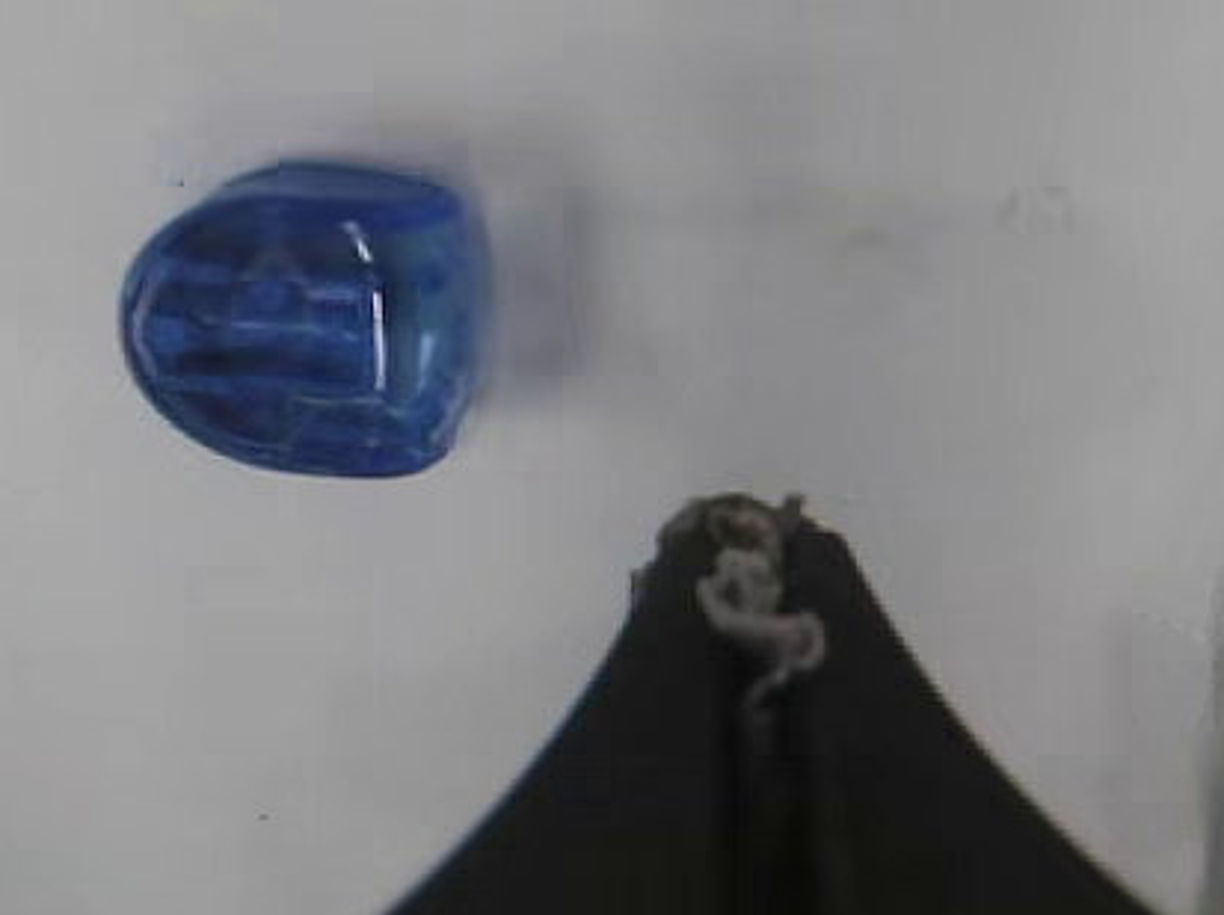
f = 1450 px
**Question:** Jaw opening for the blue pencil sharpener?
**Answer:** ~1.7 in

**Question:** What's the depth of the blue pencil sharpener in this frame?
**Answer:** ~7.0 in

